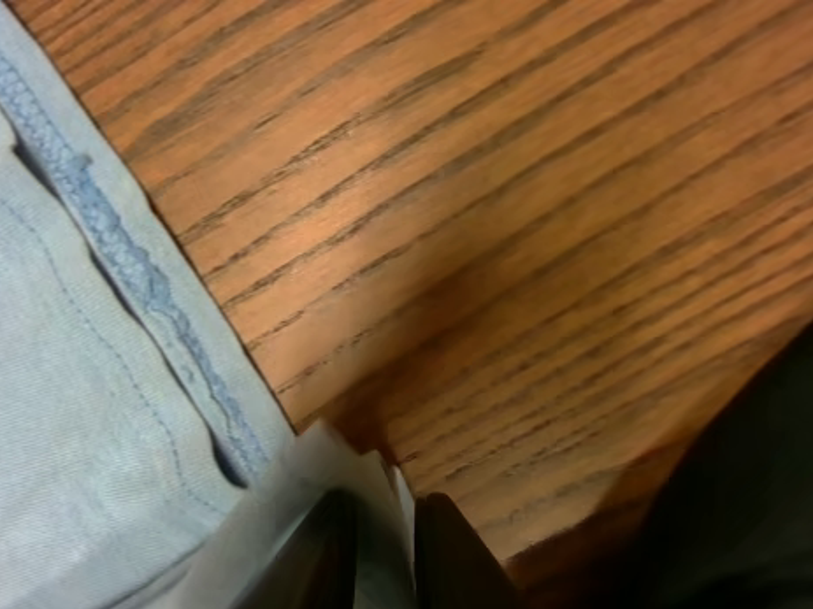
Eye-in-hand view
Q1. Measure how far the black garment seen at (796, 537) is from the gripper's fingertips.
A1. 3.4 in.

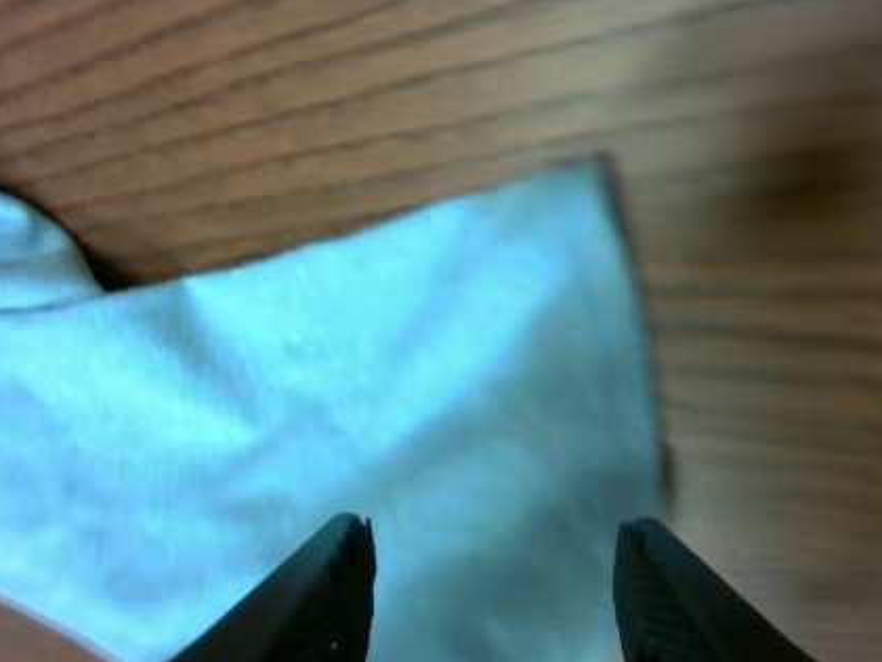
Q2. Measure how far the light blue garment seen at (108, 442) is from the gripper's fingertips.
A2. 5.7 in.

